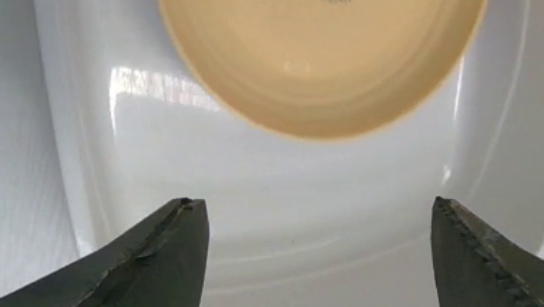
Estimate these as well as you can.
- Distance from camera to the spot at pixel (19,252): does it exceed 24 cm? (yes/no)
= yes
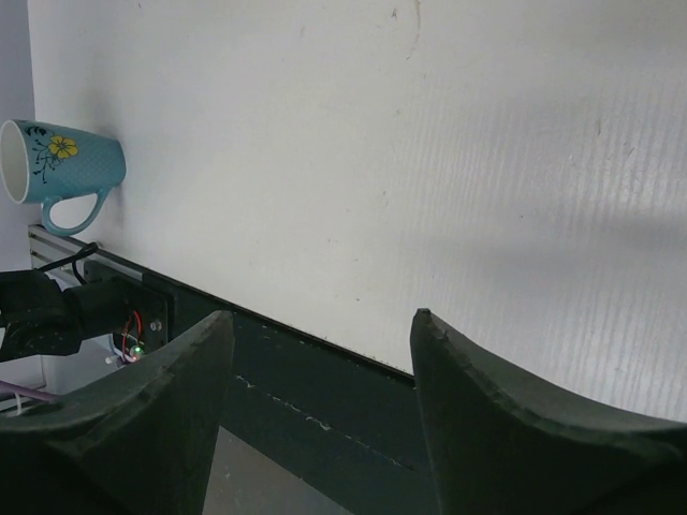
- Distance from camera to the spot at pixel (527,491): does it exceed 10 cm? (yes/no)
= no
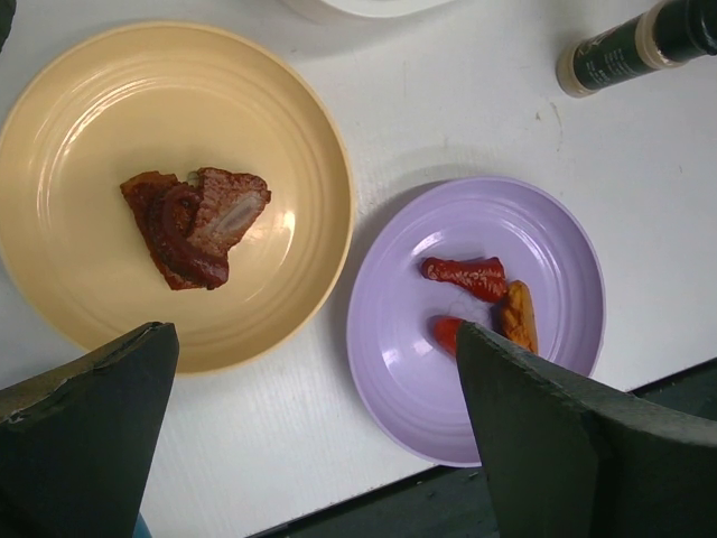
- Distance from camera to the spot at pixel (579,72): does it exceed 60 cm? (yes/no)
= no
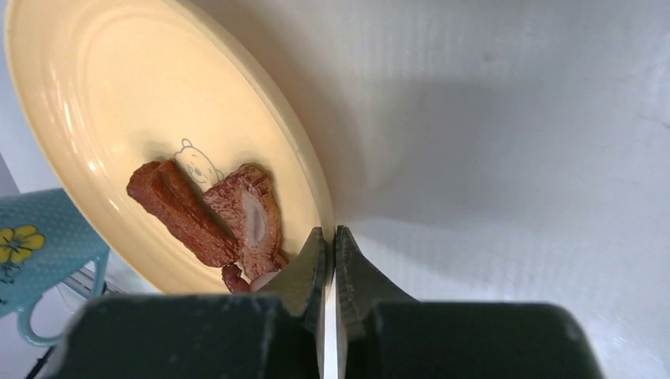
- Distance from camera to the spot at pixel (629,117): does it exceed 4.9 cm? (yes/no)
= yes
